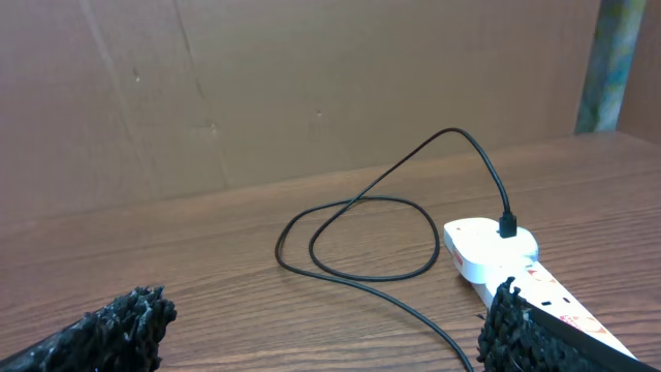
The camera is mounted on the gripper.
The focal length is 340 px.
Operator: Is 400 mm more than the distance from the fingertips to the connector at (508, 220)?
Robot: Yes
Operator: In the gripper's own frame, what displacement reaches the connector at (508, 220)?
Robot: Right by 159 mm, down by 80 mm, forward by 185 mm
